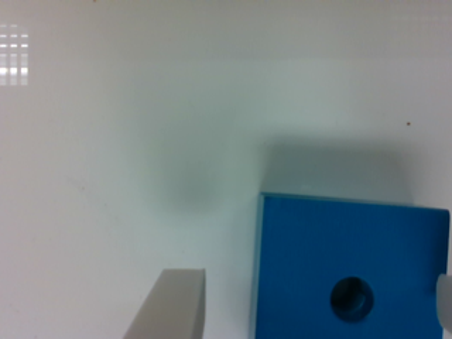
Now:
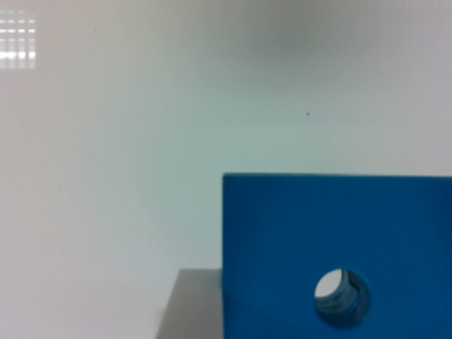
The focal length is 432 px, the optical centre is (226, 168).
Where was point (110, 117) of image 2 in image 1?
[113, 127]
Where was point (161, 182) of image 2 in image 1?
[189, 222]
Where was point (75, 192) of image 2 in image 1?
[60, 239]
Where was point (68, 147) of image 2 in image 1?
[50, 172]
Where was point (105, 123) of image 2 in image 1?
[105, 136]
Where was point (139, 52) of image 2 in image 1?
[155, 31]
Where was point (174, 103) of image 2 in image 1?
[207, 105]
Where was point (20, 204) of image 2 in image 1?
out of view
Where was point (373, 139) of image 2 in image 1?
out of view
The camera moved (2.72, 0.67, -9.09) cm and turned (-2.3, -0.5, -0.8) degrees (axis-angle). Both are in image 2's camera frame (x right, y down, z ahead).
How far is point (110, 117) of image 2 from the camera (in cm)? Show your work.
In image 1: (113, 127)
Lens distortion: small
Without the rotation = (113, 127) rotated by (2.3, 0.5, 0.8) degrees = (117, 108)
Disparity in y = 108 − 117 = -9 px, too small to triangulate
Estimated depth ≈ 27.7 cm
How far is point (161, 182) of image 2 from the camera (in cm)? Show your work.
In image 1: (189, 222)
Lens distortion: small
Without the rotation = (189, 222) rotated by (2.3, 0.5, 0.8) degrees = (192, 204)
Disparity in x = 192 − 161 = 31 px
Pixels from centre = 192 − 226 = -34 px
Depth = (focal length × move right − pixels from centre × move ahead) ÷ disparity = (432 × 2.72 − (-34) × (-9.09)) ÷ 31 = (1175.04 − 309.06) ÷ 31 = 865.98 ÷ 31 = 27.9 cm
